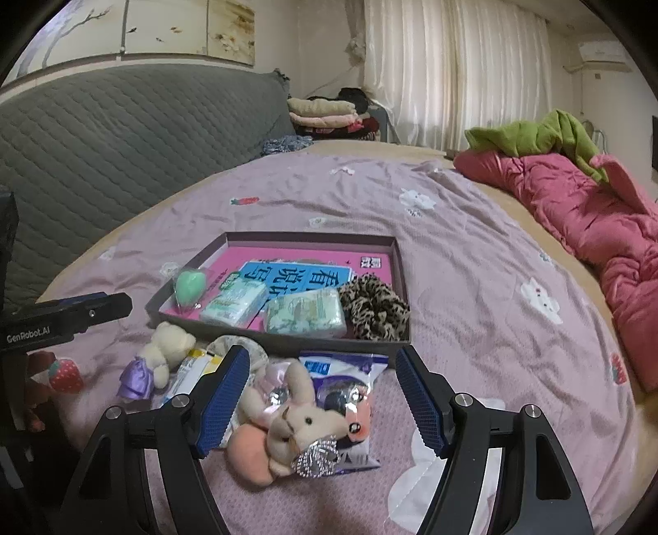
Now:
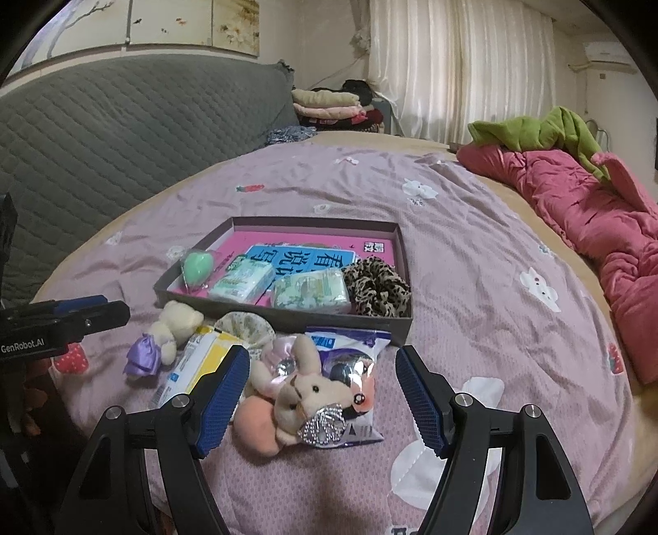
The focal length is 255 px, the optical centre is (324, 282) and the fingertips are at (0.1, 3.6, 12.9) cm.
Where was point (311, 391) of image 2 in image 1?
[304, 424]
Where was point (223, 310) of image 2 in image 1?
[216, 333]
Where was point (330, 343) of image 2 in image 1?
[324, 369]
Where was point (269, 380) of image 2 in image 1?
[262, 409]
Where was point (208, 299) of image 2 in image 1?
[200, 322]
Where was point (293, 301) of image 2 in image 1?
[285, 324]
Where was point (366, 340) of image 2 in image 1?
[362, 365]
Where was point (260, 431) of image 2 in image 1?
[253, 460]
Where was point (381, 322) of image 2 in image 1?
[377, 345]
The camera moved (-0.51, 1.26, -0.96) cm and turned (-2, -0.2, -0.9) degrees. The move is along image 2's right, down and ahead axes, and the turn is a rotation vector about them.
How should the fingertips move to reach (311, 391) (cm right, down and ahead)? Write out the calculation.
Same point in image 1: (304, 424)
Lens distortion: too large to triangulate
Depth ≈ 15.1 cm
Right of the camera ≈ -0.8 cm
Down from the camera ≈ 7.0 cm
Offset = (right, down, depth) − fingertips = (-0.8, 7.0, 15.1) − (0.1, 3.6, 12.9) = (-0.9, 3.4, 2.2) cm
If I closed now, would that point be between the fingertips? no
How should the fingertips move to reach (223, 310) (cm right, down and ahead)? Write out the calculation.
Same point in image 1: (216, 333)
Lens distortion: too large to triangulate
Depth ≈ 25.3 cm
Right of the camera ≈ -10.7 cm
Down from the camera ≈ 3.0 cm
Offset = (right, down, depth) − fingertips = (-10.7, 3.0, 25.3) − (0.1, 3.6, 12.9) = (-10.8, -0.6, 12.4) cm
If I closed now, would that point be between the fingertips? no
